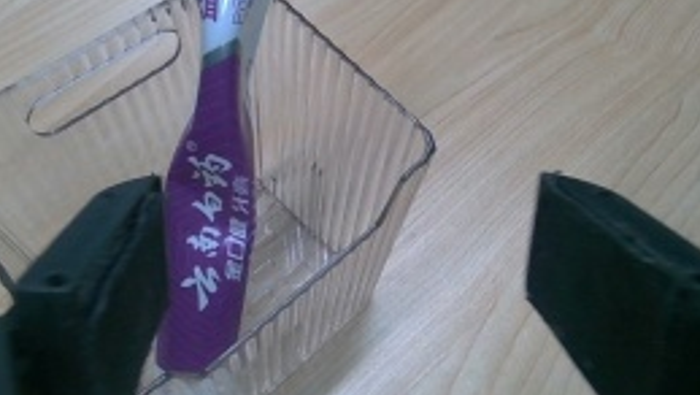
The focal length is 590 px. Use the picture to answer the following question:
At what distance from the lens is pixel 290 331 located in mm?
180

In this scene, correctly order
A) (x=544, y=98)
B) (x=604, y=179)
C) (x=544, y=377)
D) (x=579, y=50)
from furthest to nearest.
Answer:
(x=579, y=50) > (x=544, y=98) > (x=604, y=179) > (x=544, y=377)

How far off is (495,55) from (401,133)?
0.183 metres

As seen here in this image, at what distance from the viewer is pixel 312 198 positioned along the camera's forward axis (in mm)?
243

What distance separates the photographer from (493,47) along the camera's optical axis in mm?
336

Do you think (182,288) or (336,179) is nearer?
(182,288)

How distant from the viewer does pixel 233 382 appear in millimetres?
171

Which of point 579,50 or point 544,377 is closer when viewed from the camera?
point 544,377

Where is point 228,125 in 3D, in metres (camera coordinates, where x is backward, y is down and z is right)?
(-0.164, -0.020, -0.035)

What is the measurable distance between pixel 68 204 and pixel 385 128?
109 millimetres

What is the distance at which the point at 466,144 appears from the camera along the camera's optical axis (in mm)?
298

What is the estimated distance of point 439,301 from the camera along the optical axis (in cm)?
25.2

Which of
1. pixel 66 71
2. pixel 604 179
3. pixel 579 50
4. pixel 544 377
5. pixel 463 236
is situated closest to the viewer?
pixel 66 71

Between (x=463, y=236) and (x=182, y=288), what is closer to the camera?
(x=182, y=288)

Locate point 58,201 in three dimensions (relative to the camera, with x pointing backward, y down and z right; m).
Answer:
(-0.186, 0.001, -0.097)

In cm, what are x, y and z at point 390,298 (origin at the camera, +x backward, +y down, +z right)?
(-25.1, 4.3, 1.6)

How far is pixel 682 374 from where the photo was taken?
2.91 inches

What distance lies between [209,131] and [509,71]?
8.33 inches

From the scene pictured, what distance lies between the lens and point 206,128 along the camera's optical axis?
163mm

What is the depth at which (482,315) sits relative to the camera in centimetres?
25.1

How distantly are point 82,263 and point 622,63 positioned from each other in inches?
13.09

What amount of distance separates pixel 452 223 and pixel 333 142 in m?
0.092

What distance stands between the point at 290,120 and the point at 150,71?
0.054m
